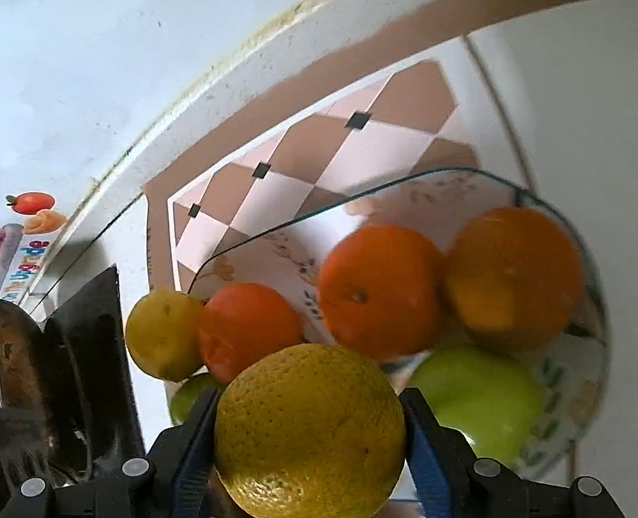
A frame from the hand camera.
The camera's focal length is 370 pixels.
Operator: Depth of the yellow citrus at (309, 434) from the viewer (centimetres)? Roughly is fine.
Robot: Estimated at 8 centimeters.
Operator: quick check: pixel (192, 215) or the dark stove at (72, 354) closer to cam?
Robot: Pixel (192, 215) sits closer.
Operator: In this picture, how far from the camera is pixel (153, 33) (centimetres)? Roughly is fine.
Robot: Depth: 19 centimeters.
Operator: which is nearer, pixel (478, 429) or pixel (420, 441)
Robot: Should be pixel (420, 441).
Operator: distance from camera to pixel (423, 407) (centimetres)? Roughly is fine.
Robot: Its depth is about 10 centimeters.
Operator: closest to cam between pixel (157, 156) and pixel (101, 234)?
Robot: Pixel (157, 156) is closer.
Operator: Pixel (157, 156) to the dark stove at (72, 354), how far (centimetres)? Roughly is fine.
Robot: 26 centimeters
Operator: What's the straight distance from the yellow citrus at (309, 434) over to pixel (423, 407) (centimetres)? Roughly is fine.
Robot: Roughly 4 centimeters.
